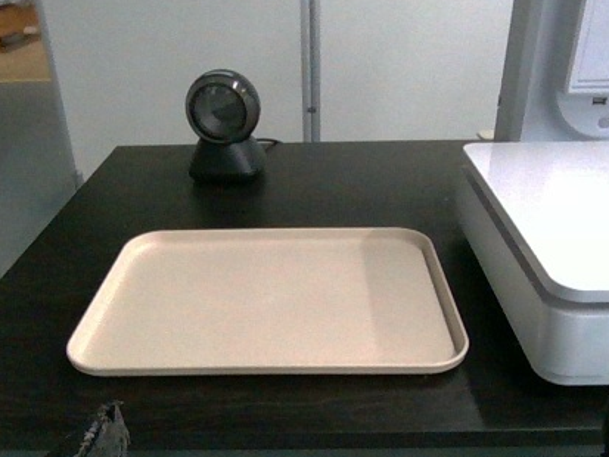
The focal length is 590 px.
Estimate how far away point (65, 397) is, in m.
0.417
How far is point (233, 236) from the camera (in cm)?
60.8
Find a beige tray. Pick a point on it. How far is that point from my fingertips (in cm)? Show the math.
Where the fingertips would meet: at (359, 412), depth ≈ 10.0 cm
Beige tray: at (316, 299), depth ≈ 50.9 cm
Ahead = object depth − fingertip depth = 50.9 − 10.0 = 40.9 cm
Right of the fingertips ≈ -0.2 cm
Down from the fingertips ≈ -0.5 cm
Straight-line distance = √(ahead² + right² + down²) = √(40.9² + (-0.2)² + (-0.5)²) = 40.9 cm
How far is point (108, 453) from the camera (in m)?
0.086
